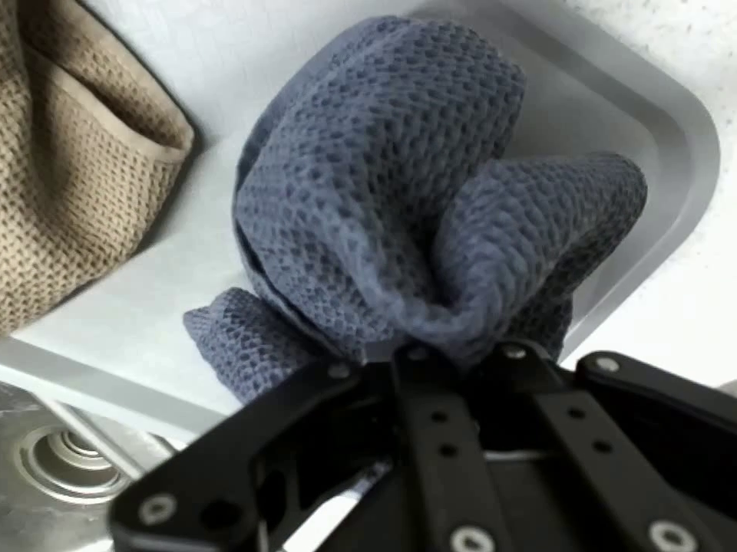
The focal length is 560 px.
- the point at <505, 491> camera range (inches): 3.6
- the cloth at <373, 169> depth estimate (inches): 5.1
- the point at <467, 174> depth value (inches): 5.6
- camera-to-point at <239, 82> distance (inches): 9.6
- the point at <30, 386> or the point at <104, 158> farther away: point at <30, 386>
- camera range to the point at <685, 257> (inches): 12.3
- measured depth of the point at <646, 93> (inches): 9.8
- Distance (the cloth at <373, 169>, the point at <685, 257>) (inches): 9.9
